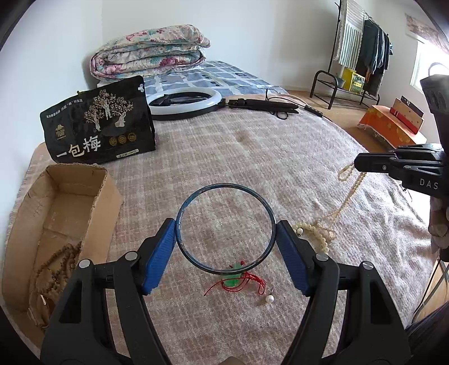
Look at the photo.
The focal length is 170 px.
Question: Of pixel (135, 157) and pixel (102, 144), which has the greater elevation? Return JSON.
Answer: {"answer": "pixel (102, 144)"}

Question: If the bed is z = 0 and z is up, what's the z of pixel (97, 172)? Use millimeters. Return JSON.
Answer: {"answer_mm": 59}

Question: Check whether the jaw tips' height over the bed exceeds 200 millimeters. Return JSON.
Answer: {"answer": false}

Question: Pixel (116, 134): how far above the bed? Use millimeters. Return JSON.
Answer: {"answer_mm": 54}

